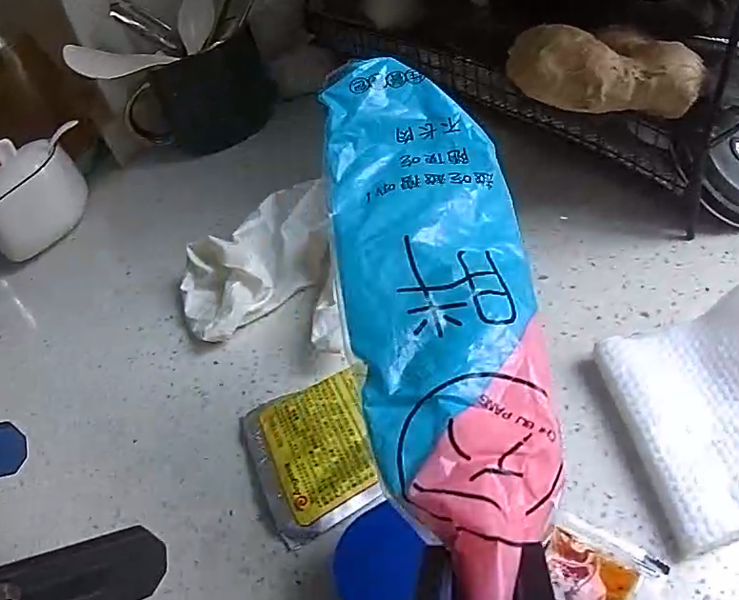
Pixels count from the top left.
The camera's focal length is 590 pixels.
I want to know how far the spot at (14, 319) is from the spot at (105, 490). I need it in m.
0.199
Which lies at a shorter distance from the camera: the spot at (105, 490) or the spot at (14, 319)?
spot at (105, 490)
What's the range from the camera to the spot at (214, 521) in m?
0.213
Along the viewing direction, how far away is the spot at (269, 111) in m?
0.443
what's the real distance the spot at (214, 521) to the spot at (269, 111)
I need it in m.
0.330
